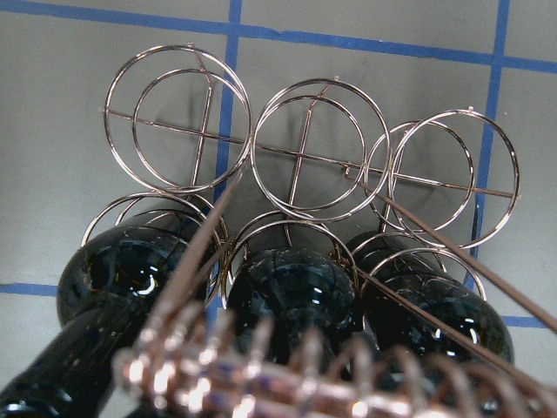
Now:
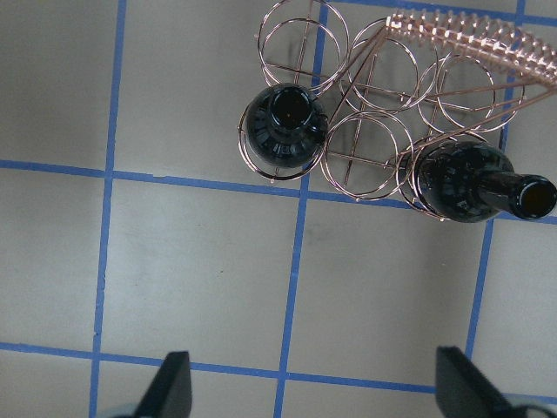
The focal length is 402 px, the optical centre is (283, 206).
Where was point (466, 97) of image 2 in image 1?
[432, 165]
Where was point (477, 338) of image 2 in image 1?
out of view
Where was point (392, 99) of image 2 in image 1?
[335, 170]
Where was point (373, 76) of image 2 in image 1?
[308, 140]
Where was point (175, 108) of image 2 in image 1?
[27, 188]
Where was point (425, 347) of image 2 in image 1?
out of view
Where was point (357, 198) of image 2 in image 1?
hidden
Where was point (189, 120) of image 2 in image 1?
[48, 204]
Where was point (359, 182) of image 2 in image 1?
hidden
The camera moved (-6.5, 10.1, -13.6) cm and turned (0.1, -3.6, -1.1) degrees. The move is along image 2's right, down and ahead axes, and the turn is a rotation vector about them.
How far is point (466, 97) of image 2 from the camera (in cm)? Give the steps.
Same point in image 1: (432, 165)
Lens distortion: small
Corrected for the turn = (432, 165) rotated by (-0.1, 3.6, 1.1) degrees = (462, 168)
Shift in y = 168 − 97 = 71 px
Pixels from centre = 168 − 206 = -38 px
Depth = (focal length × move down − pixels from centre × move ahead) ÷ shift = (402 × 10.1 − (-38) × (-13.6)) ÷ 71 = (4060.2 − 516.8) ÷ 71 = 3543.4 ÷ 71 = 49.9 cm
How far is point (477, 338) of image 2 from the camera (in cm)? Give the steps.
Same point in image 1: out of view, so can't triangulate
Depth ≈ 51.9 cm
